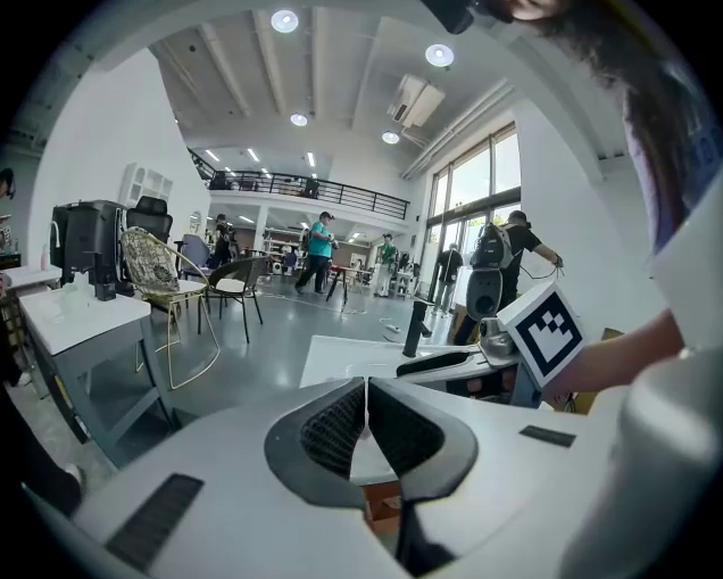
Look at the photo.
Q: Can you tell how far the point at [459, 311] is from the camera?
(A) 7.7 feet
(B) 4.1 feet
(C) 2.2 feet
A: A
Q: From where this photo was taken, how far away is the point at [409, 181]?
(A) 7.5 feet
(B) 18.5 feet
(C) 11.8 feet
A: B
Q: Tell me the distance from the viewpoint to the point at [408, 259].
(A) 17.4 feet
(B) 9.6 feet
A: A
Q: So how far is the point at [342, 168] from the point at [337, 440]?
(A) 22.2 feet
(B) 32.4 feet
A: A
Q: From where this photo was taken, how far away is the point at [416, 437]?
(A) 0.2 feet
(B) 0.1 feet
A: A
